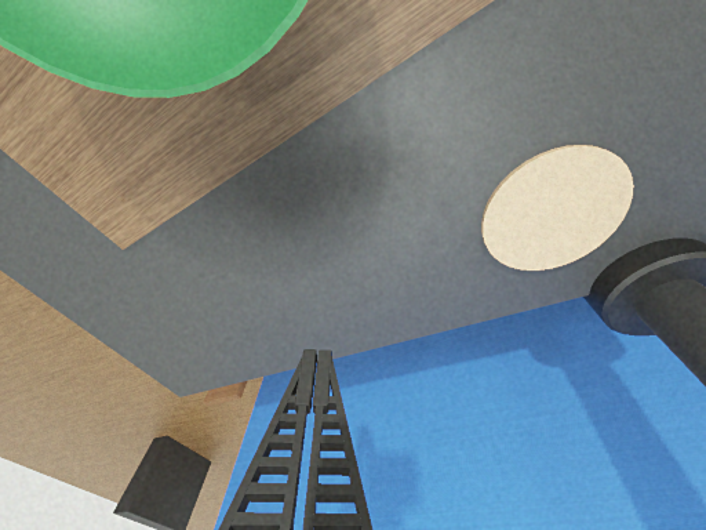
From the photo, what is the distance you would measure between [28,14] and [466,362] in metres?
0.498

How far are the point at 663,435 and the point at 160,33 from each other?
50.5 cm

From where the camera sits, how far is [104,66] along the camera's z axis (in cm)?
13.9

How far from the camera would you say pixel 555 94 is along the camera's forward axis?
0.178m

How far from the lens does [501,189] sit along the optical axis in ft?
0.689

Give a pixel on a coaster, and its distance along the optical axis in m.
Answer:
(557, 207), 0.216 m

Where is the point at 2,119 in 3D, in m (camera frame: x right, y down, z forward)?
(-0.236, -0.098, 0.201)

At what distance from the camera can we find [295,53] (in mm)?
171

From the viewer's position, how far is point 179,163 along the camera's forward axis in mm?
213

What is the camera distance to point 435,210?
0.226 m

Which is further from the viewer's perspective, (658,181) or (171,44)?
(658,181)

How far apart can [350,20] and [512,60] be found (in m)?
0.093

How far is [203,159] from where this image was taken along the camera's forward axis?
210mm

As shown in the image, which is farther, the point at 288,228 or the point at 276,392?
the point at 276,392

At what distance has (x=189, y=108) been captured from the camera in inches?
7.53

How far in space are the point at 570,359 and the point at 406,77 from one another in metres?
0.387

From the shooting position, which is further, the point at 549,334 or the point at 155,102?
the point at 549,334

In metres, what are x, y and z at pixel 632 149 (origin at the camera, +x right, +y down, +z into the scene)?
(0.181, -0.075, 0.194)
